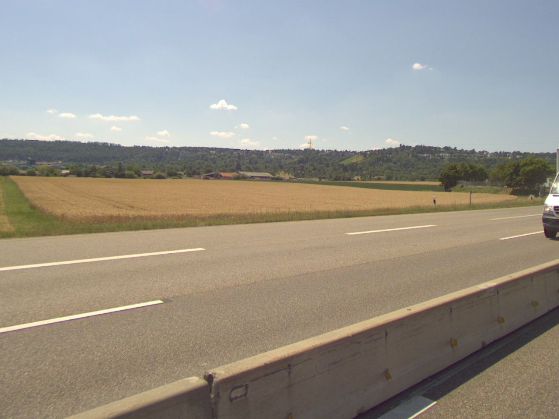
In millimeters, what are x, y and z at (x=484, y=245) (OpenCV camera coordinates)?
(5305, 891, 11507)

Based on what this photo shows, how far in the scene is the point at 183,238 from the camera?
487 inches

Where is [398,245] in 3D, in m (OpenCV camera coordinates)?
(3.16, 0.91, 11.72)

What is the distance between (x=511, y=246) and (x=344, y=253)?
16.0 feet

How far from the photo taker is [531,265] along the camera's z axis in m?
8.89

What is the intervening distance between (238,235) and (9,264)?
6.59 meters

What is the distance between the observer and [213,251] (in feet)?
33.1

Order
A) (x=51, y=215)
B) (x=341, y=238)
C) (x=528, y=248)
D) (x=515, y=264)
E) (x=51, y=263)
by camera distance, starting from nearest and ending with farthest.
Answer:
1. (x=51, y=263)
2. (x=515, y=264)
3. (x=528, y=248)
4. (x=341, y=238)
5. (x=51, y=215)

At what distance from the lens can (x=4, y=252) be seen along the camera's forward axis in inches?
368

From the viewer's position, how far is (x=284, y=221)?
18943mm

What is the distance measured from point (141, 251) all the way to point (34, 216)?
22.0 metres

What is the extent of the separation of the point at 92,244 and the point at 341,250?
248 inches

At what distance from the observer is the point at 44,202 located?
3830 cm

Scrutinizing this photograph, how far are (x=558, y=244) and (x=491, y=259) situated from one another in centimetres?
401

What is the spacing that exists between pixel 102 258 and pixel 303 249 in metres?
4.71

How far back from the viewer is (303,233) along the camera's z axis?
14247mm

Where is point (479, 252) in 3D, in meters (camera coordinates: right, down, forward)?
(4.76, 0.97, 10.57)

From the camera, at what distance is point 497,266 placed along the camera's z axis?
8.68 metres

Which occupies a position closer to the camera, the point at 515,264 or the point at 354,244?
the point at 515,264

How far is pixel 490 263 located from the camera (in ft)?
29.5

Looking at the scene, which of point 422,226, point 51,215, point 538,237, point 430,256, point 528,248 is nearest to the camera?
point 430,256

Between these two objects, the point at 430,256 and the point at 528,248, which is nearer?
the point at 430,256

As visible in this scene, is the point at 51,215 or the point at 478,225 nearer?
the point at 478,225
